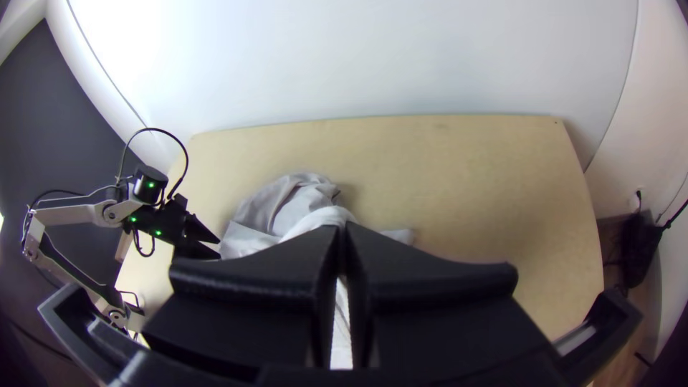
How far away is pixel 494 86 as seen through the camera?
18.47 inches

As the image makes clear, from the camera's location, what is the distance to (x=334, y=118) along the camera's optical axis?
0.663 meters

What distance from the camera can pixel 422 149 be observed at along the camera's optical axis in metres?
0.479

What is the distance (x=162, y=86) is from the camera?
0.694 m

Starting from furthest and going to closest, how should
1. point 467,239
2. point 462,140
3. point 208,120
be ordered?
point 208,120 > point 462,140 > point 467,239

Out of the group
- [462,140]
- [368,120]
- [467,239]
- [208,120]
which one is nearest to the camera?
[467,239]

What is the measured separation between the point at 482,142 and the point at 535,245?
9.24 inches

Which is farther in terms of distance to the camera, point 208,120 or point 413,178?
point 208,120

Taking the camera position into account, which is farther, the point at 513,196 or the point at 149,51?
the point at 149,51

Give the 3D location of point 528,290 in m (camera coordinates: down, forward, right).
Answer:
(0.187, 0.247, 0.272)

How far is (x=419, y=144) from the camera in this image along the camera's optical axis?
19.29 inches

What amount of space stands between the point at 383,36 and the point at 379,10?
6.1 centimetres

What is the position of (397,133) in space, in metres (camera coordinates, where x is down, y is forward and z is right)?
(-0.066, 0.529, 0.120)

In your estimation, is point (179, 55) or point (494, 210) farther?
point (179, 55)

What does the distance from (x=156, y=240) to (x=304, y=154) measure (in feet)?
1.714

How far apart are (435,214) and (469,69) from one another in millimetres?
325

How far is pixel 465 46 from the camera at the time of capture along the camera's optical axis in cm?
42.3

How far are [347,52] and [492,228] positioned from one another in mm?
453

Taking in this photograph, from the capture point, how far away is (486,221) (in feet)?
1.126

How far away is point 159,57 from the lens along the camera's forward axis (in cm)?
59.3

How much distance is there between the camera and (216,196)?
1.900ft

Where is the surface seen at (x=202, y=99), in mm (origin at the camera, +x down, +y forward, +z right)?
(-214, 705, -467)

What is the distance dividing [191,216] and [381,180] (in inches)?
15.94
